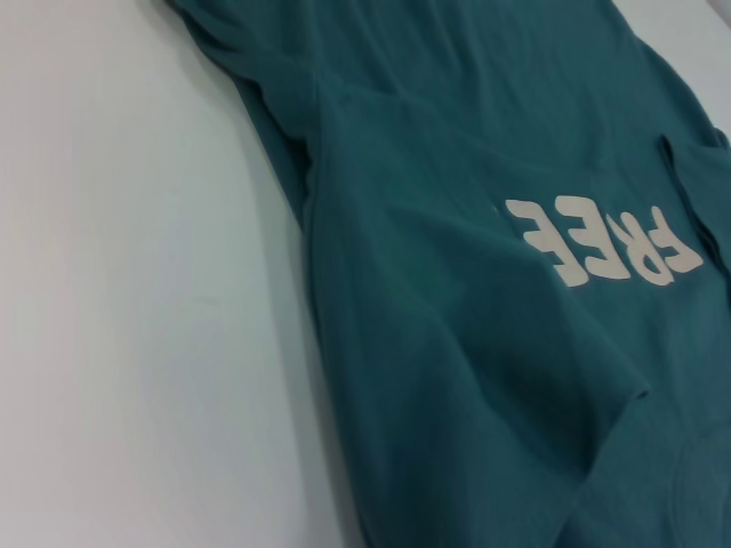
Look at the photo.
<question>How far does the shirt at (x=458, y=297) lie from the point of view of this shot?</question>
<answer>27.8 cm</answer>
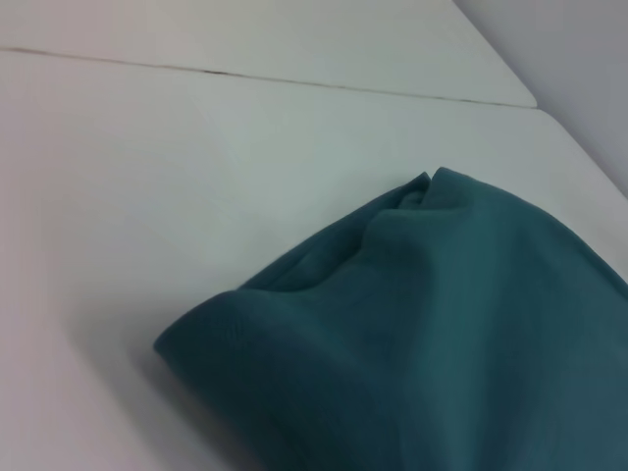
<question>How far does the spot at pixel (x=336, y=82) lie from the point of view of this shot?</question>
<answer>44.1 cm</answer>
